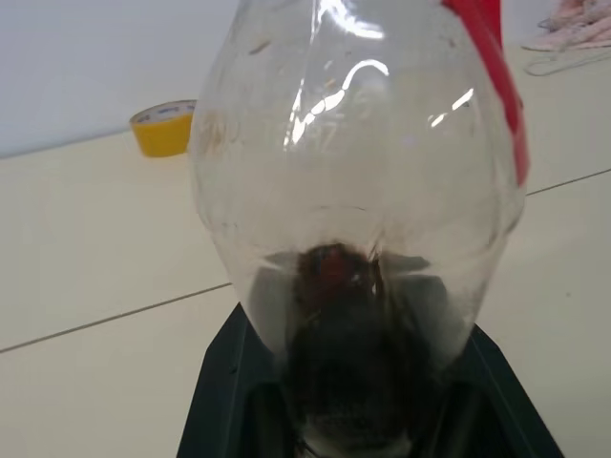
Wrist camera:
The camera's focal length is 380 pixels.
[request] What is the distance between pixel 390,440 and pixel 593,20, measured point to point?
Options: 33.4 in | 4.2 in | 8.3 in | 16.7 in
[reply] 33.4 in
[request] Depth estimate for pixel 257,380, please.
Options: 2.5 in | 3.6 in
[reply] 2.5 in
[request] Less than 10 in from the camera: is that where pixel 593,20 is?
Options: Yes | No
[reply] No
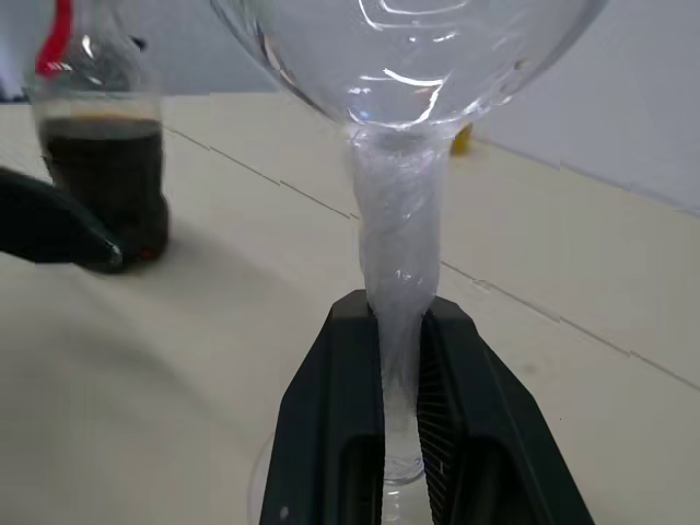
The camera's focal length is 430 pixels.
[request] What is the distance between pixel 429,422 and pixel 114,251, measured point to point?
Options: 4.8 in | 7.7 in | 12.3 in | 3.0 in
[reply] 4.8 in
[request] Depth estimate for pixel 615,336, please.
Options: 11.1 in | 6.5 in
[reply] 11.1 in
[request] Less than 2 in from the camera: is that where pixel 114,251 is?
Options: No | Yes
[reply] No
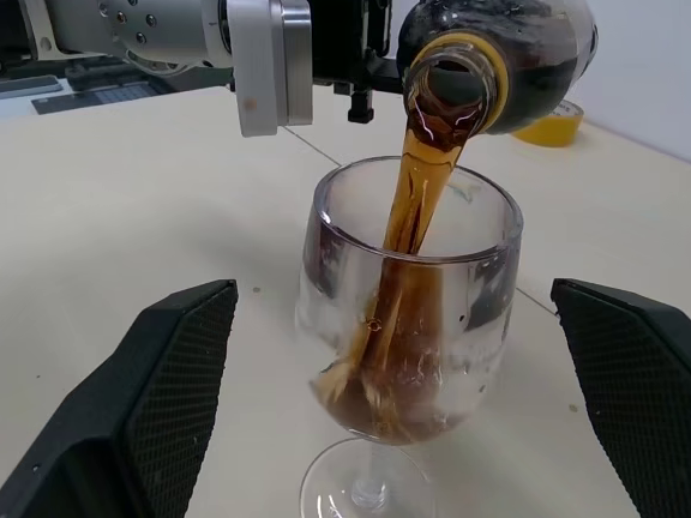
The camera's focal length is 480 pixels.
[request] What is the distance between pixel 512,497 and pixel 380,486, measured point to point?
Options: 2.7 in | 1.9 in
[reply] 2.7 in
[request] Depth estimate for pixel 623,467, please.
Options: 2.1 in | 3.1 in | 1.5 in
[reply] 3.1 in
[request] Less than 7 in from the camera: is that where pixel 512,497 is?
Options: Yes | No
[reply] No
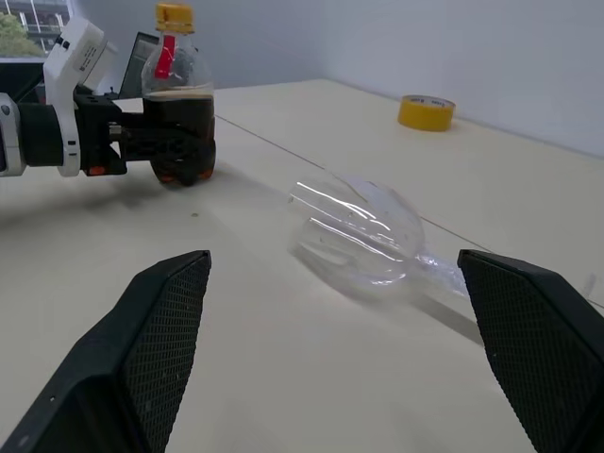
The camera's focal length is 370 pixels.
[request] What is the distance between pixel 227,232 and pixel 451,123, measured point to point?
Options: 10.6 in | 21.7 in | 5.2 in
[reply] 21.7 in
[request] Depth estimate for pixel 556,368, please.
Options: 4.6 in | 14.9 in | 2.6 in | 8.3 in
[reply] 2.6 in
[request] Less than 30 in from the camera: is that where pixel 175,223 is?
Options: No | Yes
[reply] Yes
